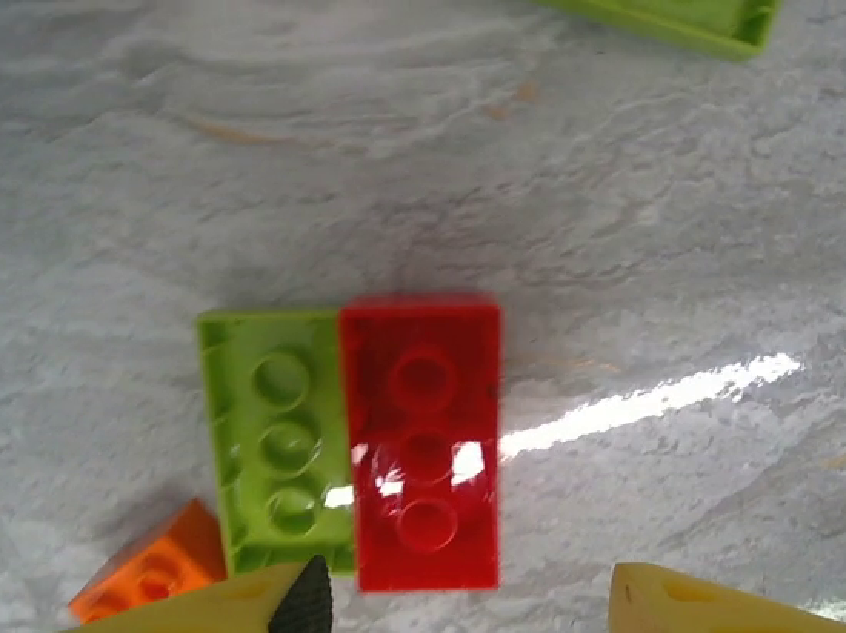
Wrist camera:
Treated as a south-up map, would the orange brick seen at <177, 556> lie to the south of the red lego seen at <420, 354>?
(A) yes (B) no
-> (B) no
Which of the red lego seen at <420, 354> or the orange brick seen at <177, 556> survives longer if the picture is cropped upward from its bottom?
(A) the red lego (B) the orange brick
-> (A) the red lego
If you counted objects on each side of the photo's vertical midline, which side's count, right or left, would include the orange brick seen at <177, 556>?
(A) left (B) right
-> (A) left
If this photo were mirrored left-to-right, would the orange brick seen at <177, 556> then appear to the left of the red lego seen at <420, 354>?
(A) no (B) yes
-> (A) no
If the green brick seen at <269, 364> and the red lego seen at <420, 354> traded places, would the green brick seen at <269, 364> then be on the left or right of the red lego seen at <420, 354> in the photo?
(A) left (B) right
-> (B) right
